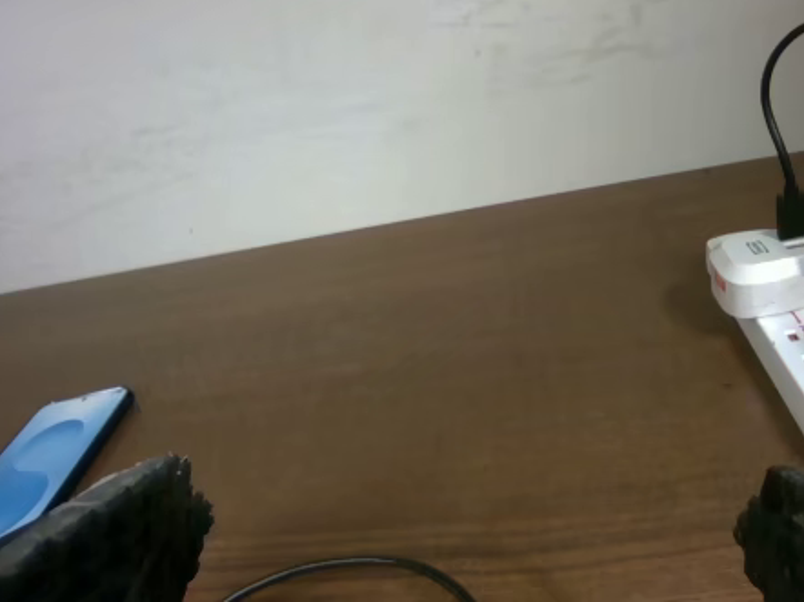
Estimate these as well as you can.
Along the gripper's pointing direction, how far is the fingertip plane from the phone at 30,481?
~210 mm
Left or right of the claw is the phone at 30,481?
left
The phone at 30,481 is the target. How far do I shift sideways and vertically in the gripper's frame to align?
288 mm left, 205 mm down
